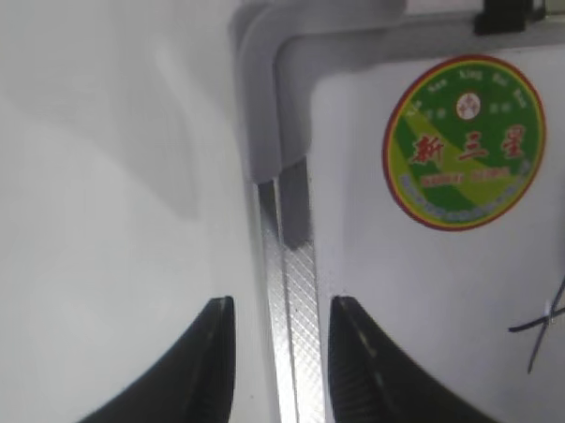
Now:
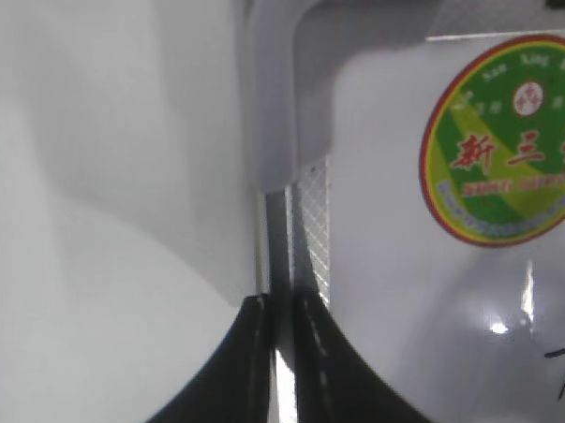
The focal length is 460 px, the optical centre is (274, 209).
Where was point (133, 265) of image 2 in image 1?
[152, 245]
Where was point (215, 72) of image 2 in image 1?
[217, 89]
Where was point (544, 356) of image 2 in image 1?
[508, 330]
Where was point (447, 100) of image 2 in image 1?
[401, 108]
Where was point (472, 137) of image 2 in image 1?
[424, 138]
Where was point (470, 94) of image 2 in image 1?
[419, 103]
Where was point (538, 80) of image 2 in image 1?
[475, 90]
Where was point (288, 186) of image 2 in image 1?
[275, 178]
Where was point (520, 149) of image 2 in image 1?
[466, 147]
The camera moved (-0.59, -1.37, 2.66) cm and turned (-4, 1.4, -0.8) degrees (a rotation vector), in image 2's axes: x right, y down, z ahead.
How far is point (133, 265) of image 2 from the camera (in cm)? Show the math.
In image 1: (152, 245)
Lens distortion: small
With the camera's turn undone = (152, 245) rotated by (4, -1.4, 0.8) degrees = (140, 211)
Disparity in y = 211 - 265 = -54 px
Pixels from centre = 211 - 209 = 2 px
Depth = (focal length * move down - pixels from centre * move ahead) / disparity = (460 * (-1.37) - 2 * 2.66) / (-54) = (-630.2 - 5.32) / (-54) = -635.52 / (-54) = 11.8 cm
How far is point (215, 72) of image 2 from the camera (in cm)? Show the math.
In image 1: (217, 89)
Lens distortion: small
With the camera's turn undone = (217, 89) rotated by (4, -1.4, 0.8) degrees = (206, 53)
Disparity in y = 53 - 72 = -19 px
Pixels from centre = 53 - 209 = -156 px
Depth = (focal length * move down - pixels from centre * move ahead) / disparity = (460 * (-1.37) - (-156) * 2.66) / (-19) = (-630.2 - (-414.96)) / (-19) = -215.24 / (-19) = 11.3 cm
